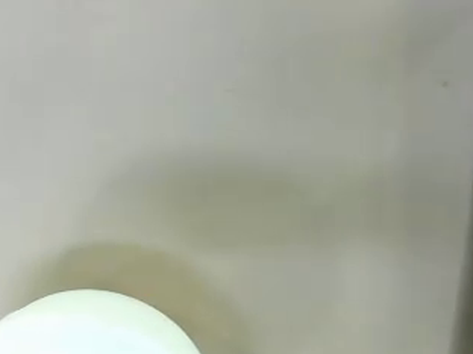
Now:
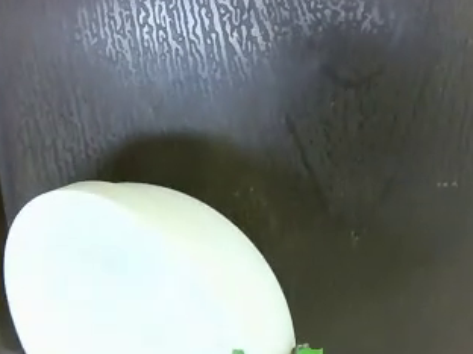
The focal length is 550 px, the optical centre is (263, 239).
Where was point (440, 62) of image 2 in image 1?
out of view
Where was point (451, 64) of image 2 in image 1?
out of view
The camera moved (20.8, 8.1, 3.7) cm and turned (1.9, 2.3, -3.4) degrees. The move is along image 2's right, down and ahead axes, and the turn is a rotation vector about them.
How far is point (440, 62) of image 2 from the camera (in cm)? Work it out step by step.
Match in image 1: out of view, so can't triangulate
Depth: about 18.0 cm
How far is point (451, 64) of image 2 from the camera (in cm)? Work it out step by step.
Match in image 1: out of view, so can't triangulate
Depth: about 18.0 cm
